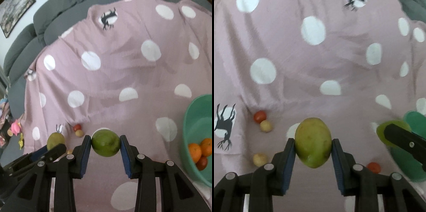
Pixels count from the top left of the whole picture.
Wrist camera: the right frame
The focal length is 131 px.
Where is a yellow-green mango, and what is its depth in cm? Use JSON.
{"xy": [313, 141], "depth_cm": 10.3}
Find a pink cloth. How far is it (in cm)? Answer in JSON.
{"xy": [292, 59], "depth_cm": 31.6}
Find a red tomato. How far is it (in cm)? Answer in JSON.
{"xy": [259, 116], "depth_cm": 26.1}
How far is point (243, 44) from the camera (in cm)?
25.0
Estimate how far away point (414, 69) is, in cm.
41.4
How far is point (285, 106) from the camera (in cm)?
29.2
